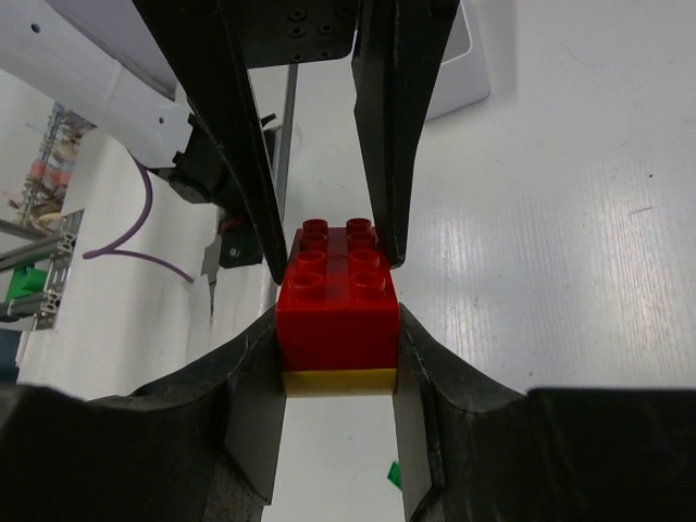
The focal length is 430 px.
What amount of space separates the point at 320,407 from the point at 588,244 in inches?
11.66

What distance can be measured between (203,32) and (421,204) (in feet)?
1.23

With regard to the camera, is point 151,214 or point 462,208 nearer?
point 462,208

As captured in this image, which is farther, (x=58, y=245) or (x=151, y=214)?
(x=58, y=245)

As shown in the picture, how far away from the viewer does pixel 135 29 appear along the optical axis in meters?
0.69

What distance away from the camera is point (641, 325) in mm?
319

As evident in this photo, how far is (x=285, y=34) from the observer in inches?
5.40

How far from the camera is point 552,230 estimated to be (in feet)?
1.23

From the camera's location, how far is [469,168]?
1.432ft

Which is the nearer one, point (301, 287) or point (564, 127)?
point (301, 287)

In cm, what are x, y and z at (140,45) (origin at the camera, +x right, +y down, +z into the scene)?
(-36.5, -36.2, 71.5)

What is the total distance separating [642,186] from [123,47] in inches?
31.03

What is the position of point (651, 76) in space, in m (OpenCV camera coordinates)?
(0.260, -0.160, 0.371)

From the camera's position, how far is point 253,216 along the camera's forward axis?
0.12 metres

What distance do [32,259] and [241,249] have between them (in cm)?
59.3

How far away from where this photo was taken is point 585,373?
1.076 ft

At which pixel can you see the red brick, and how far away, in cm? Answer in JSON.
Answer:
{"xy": [336, 300], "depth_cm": 11.7}

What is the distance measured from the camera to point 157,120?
41.9 cm
